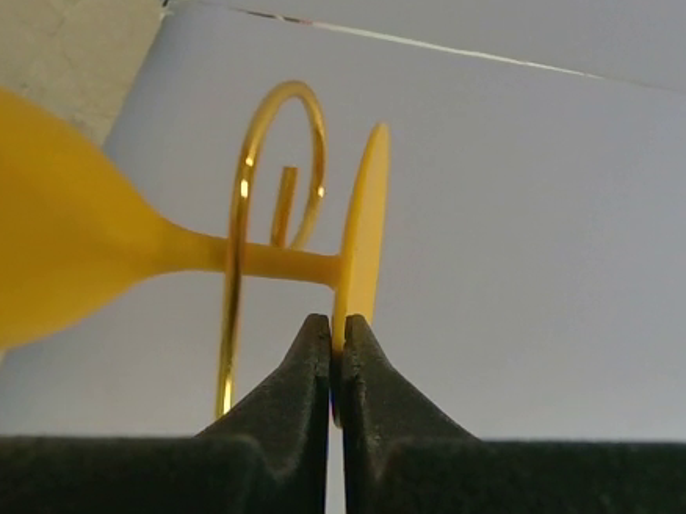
Give me the difference in range between the surface at column 226, row 428 and the surface at column 154, row 452, the first being farther. Use cm.
Answer:
About 4.6 centimeters.
How far is the surface at column 317, row 386 from where the picture was taken in cm?
Answer:
I'd say 9.6 centimeters.
Find the depth of the surface at column 281, row 132. Use cm.
Answer:
That's 52.5 centimeters.
Depth to the surface at column 257, row 433, please. Use cm.
Answer:
7.6 centimeters, roughly.
From the camera's point of view, is the surface at column 404, row 423 more than 4 centimeters away? Answer yes or no.
Answer:
Yes.
What distance separates the surface at column 320, row 246 from the camera in cm?
Answer:
Close to 49.2 centimeters.
how far between the surface at column 226, row 428 and the surface at column 281, row 132
Use cm.
Answer:
Around 46.5 centimeters, point to point.
Say how far the surface at column 154, row 452 is from the surface at column 257, row 433. Use cm.
Answer:
Looks like 4.3 centimeters.
